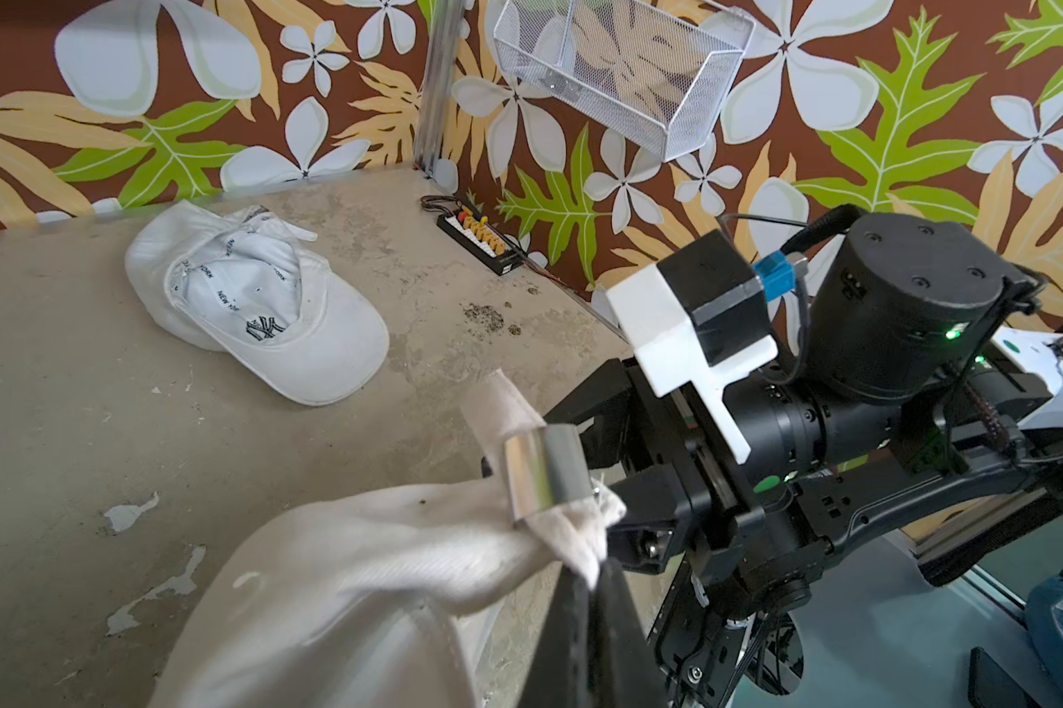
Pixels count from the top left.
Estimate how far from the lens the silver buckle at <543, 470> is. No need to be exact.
The camera sees the silver buckle at <543, 470> at a depth of 4 inches.

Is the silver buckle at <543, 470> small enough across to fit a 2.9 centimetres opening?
yes

